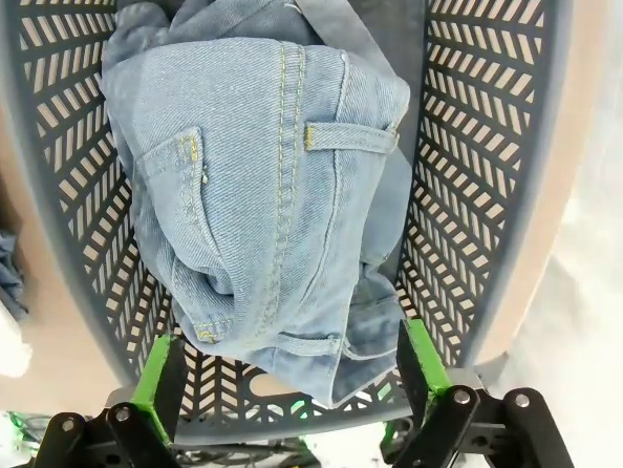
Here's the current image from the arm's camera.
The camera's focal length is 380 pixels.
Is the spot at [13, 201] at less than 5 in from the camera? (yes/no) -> No
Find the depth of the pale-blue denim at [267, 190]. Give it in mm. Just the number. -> 148
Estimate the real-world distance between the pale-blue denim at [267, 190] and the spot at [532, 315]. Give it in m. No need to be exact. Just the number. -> 1.84
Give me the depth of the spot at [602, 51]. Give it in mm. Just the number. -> 249
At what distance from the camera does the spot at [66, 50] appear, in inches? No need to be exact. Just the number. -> 5
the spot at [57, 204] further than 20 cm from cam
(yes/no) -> No
